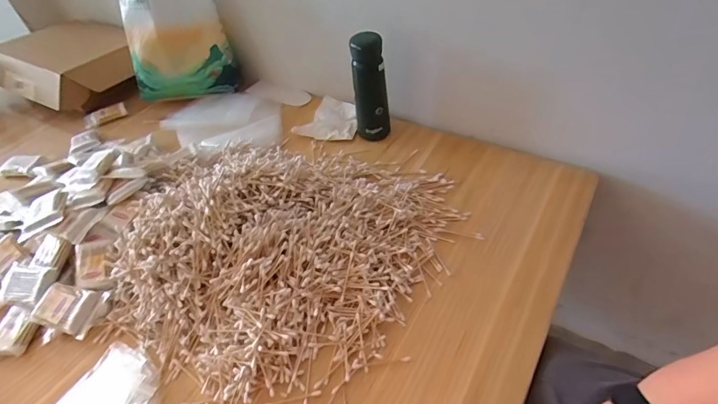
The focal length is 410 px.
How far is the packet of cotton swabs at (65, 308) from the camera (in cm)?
55.9
